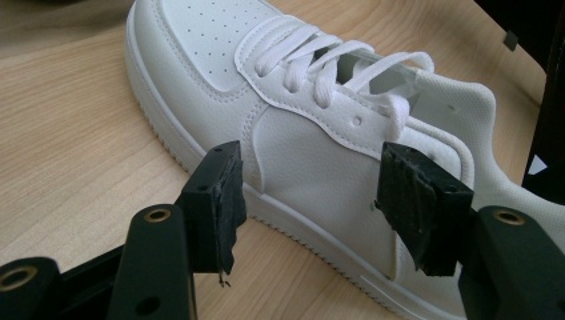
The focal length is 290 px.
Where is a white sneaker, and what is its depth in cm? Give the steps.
Pixel: (237, 78)
Opposite edges: (280, 228), (398, 53)
Apparent span = sqrt((398 - 280)**2 + (228 - 53)**2) = 211 px
Physical span ~ 10.7 cm
Distance from the camera = focal length * physical span / apparent span = 290 * 10.7 / 211 = 14.7 cm
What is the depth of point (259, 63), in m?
0.134
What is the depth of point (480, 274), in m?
0.067
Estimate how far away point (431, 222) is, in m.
0.074
